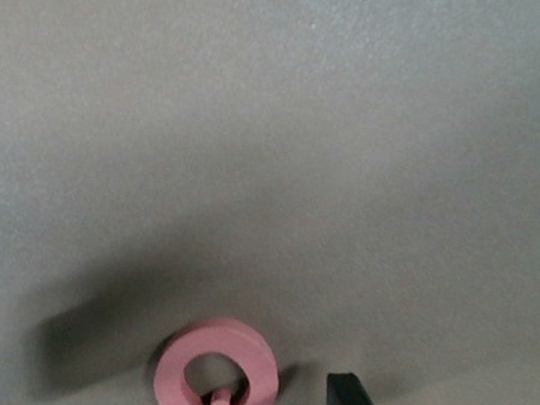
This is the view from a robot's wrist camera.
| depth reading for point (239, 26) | 146 mm |
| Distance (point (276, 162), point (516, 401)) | 93 mm |
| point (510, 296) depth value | 165 mm |
